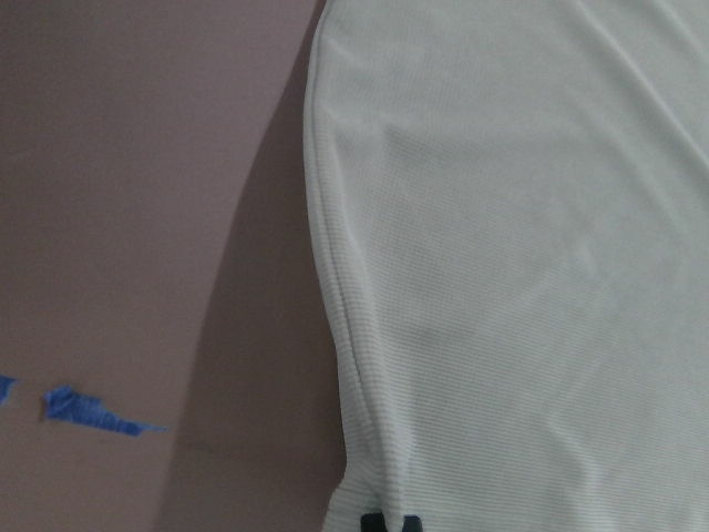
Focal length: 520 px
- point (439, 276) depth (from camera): 24.5 centimeters.
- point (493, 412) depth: 25.4 centimeters.
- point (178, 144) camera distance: 20.1 centimeters.
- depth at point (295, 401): 21.4 centimeters.
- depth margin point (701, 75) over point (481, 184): 7.6 centimeters.
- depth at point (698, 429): 31.7 centimeters.
